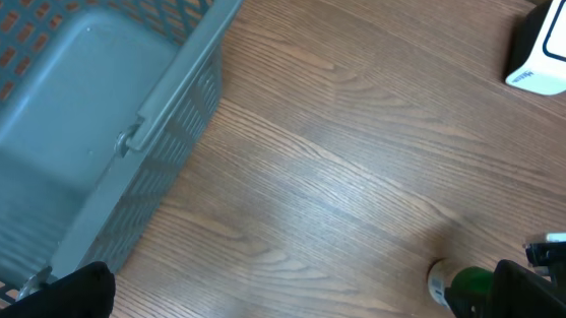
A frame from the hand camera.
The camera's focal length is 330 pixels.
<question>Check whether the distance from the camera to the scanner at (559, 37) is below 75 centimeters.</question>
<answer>yes</answer>
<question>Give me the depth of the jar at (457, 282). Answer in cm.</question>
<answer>38.1 centimeters</answer>
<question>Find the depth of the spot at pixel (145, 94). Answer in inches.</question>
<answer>18.5 inches</answer>
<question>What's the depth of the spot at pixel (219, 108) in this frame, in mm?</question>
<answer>480 millimeters</answer>
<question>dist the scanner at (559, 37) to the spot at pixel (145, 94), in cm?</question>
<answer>58.4 centimeters</answer>
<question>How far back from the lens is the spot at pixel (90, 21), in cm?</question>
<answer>48.1 centimeters</answer>
